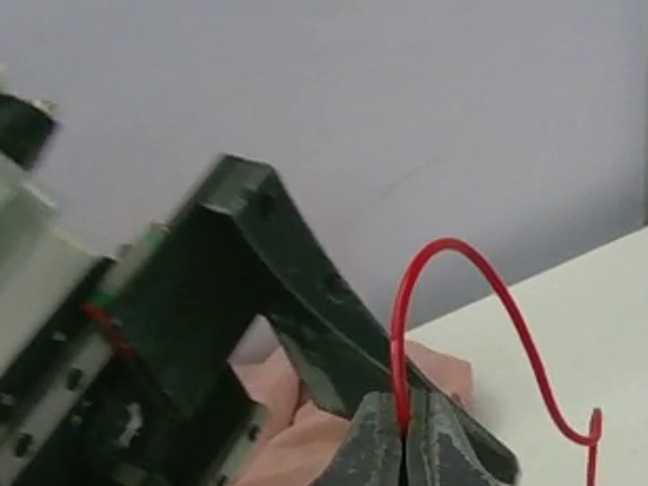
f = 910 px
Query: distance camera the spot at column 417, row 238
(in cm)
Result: About 92.2 centimetres from the camera.
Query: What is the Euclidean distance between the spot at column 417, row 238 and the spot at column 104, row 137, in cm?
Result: They're about 33.0 centimetres apart.
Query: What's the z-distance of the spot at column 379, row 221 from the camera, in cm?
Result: Roughly 89.1 centimetres from the viewpoint.
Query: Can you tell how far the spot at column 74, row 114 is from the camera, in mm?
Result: Looks like 729 millimetres.
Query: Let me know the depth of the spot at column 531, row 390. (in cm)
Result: I'd say 82.5 centimetres.
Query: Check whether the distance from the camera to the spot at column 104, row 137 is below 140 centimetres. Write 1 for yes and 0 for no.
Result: 1
